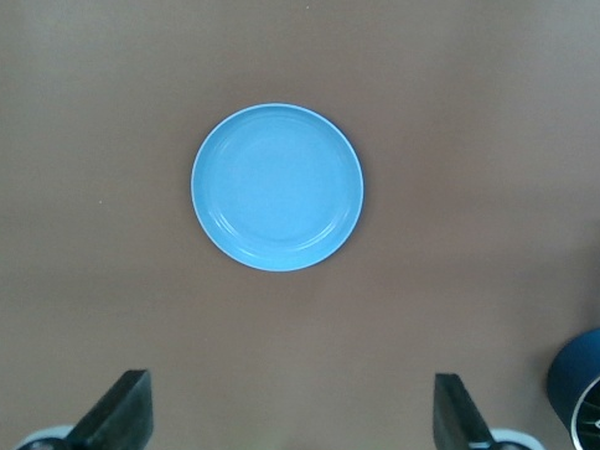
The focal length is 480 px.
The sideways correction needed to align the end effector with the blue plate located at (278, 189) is 46 millimeters to the left.
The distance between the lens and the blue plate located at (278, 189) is 570 millimeters.
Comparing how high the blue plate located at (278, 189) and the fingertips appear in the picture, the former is higher.
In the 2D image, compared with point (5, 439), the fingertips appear higher.
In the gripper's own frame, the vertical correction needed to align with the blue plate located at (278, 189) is 37 millimeters up.
